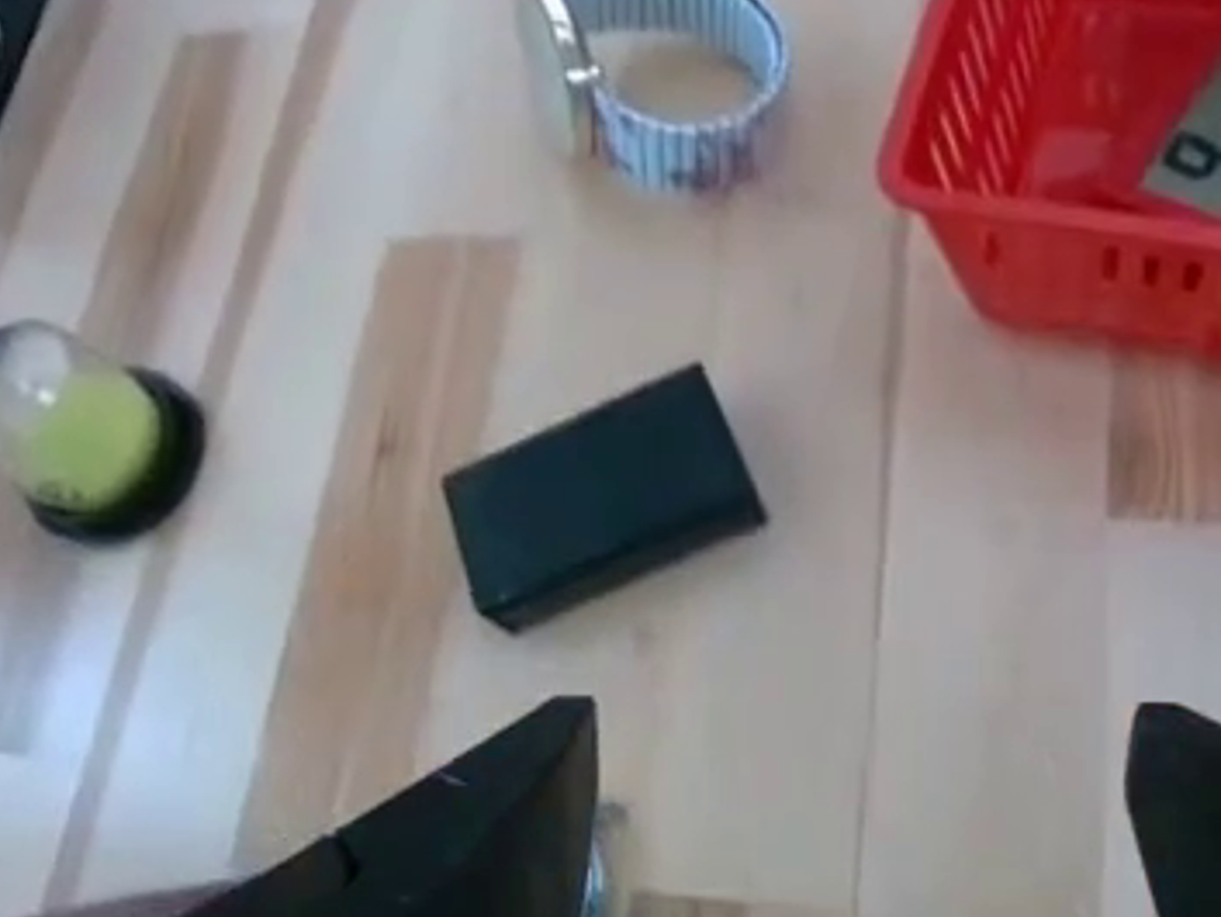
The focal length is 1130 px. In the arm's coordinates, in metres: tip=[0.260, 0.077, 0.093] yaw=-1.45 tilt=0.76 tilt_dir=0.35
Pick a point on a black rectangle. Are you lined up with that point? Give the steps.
Black rectangle: at (603, 496)
Where the gripper would land, going straight down: (940, 871)
Offset right in the image ≈ -0.064 m
Offset up in the image ≈ 0.073 m
Image right, in the arm's axes = (cos(yaw), sin(yaw)) = (cos(-1.45), sin(-1.45)) = (0.121, -0.993)
Image up, in the arm's axes = (-sin(yaw), cos(yaw)) = (0.993, 0.121)
Move = offset right × image right + offset up × image up = -0.064 × (0.121, -0.993) + 0.073 × (0.993, 0.121) = (0.065, 0.072) m
New position = tip + move = (0.260, 0.077) + (0.065, 0.072) = (0.325, 0.149) m
Distance to move = √(0.065² + 0.072²) = 0.097 m
Lined up (within 0.02 m)? 0.097 ≥ 0.02, so no
